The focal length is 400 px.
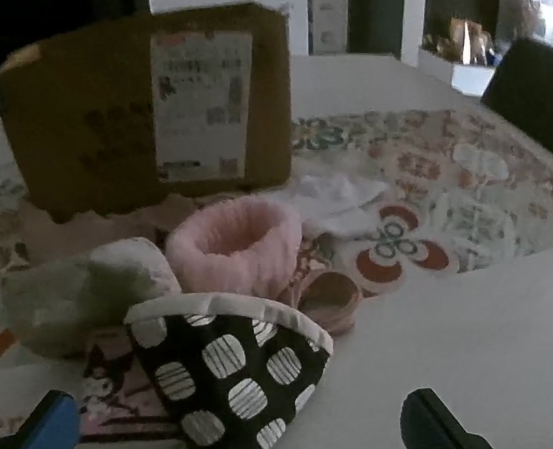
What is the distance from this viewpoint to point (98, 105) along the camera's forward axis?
0.276m

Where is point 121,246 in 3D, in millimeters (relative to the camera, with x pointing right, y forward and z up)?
(-70, 173, -9)

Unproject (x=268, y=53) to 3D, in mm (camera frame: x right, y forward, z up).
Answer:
(-4, 288, 131)

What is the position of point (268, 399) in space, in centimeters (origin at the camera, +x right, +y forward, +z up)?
(-0.3, 16.9, -7.9)

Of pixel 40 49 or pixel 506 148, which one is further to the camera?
pixel 506 148

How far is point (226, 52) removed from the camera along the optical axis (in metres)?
0.279

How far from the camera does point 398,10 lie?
2.675m

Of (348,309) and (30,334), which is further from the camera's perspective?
(348,309)

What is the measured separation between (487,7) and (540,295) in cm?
299.8

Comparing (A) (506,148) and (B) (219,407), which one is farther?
(A) (506,148)

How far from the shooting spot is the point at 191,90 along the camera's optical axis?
0.290 metres

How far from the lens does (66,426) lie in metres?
0.085

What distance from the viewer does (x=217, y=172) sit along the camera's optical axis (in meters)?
0.341

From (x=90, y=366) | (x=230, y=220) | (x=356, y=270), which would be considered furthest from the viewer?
(x=356, y=270)

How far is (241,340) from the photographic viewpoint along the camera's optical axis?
0.541 ft

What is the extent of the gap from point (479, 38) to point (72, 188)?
8.501ft

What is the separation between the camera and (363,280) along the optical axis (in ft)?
0.893

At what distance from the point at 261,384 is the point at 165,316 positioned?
5.3 cm

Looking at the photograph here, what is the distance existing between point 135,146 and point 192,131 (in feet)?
0.156

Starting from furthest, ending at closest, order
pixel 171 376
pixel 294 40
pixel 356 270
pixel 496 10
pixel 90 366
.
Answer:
1. pixel 496 10
2. pixel 294 40
3. pixel 356 270
4. pixel 90 366
5. pixel 171 376

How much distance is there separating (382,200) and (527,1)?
9.344 feet

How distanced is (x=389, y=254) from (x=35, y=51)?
1.278 ft

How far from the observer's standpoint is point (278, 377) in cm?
17.6
